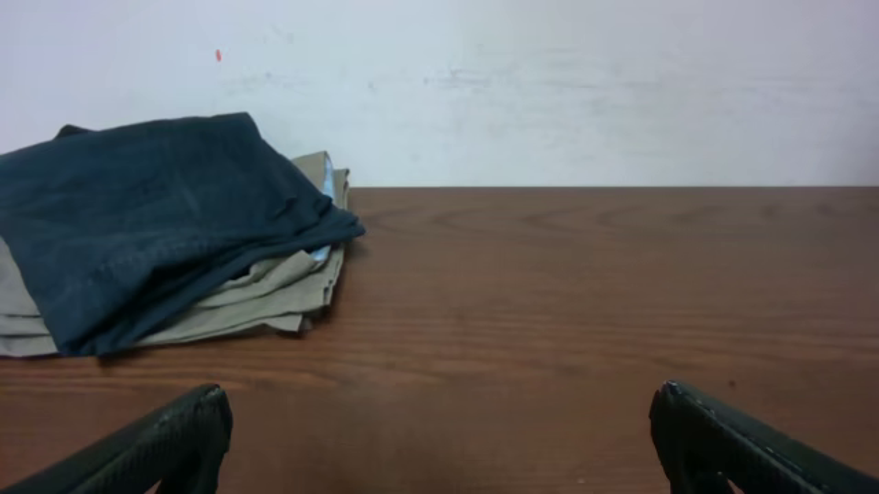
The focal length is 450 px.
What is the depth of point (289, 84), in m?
0.540
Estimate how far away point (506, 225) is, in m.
0.530
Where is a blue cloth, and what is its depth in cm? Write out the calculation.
Position in the image: (151, 205)
Opposite edges: (22, 271), (273, 150)
Size in the image = √((273 - 22)² + (271 - 150)²) = 279 px
True size ≈ 24.7 cm
Depth = focal length · true size / size in the image = 450 · 24.7 / 279 = 39.8 cm
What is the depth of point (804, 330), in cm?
38.6
